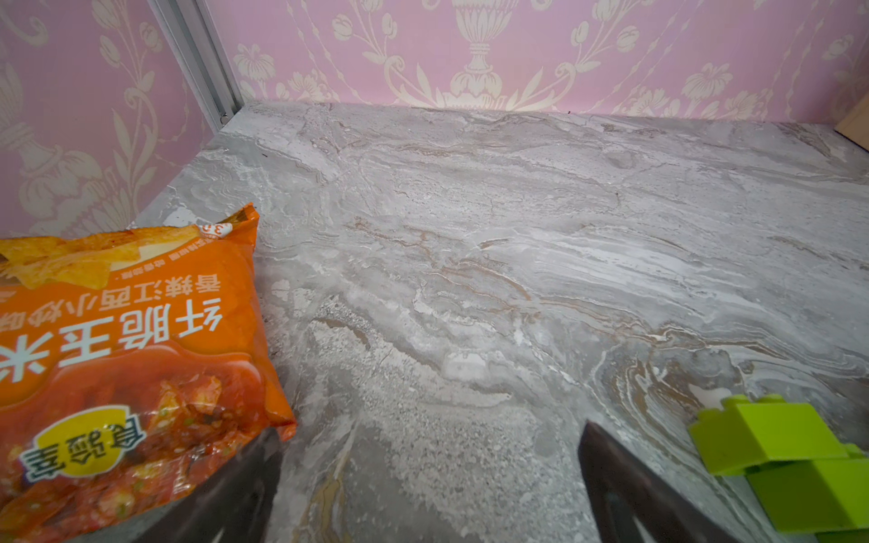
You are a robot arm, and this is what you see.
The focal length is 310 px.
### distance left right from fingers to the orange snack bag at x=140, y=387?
Left: 4.4 in.

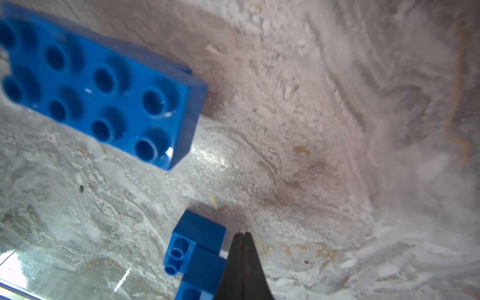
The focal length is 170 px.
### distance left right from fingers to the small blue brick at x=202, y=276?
Left: 0.8 in.

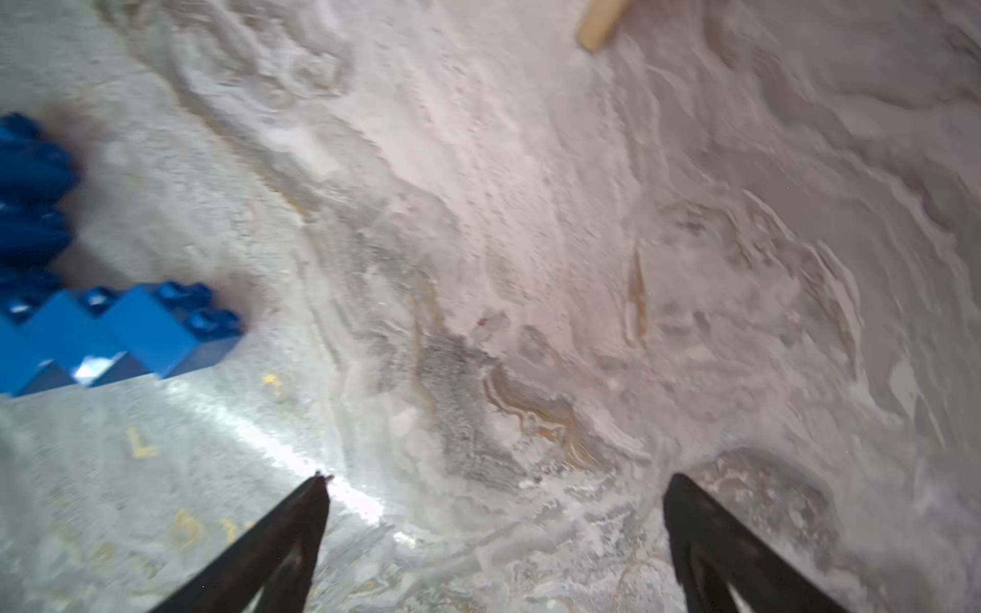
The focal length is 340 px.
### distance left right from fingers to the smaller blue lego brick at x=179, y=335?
Left: 4.8 in.

